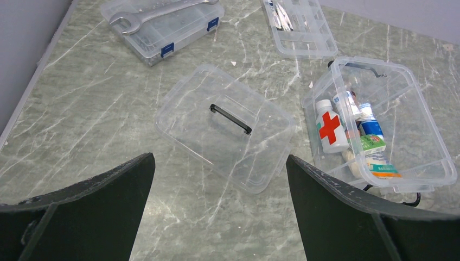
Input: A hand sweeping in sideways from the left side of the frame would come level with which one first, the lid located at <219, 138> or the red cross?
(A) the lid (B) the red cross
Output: A
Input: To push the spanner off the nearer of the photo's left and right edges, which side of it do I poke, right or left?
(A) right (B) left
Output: A
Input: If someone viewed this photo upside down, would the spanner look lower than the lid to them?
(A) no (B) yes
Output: B
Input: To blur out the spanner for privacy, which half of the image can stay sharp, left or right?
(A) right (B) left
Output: A
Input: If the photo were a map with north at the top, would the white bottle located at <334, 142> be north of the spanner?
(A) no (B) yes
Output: A
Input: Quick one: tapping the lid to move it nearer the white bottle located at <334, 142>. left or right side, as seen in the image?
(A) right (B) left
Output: B
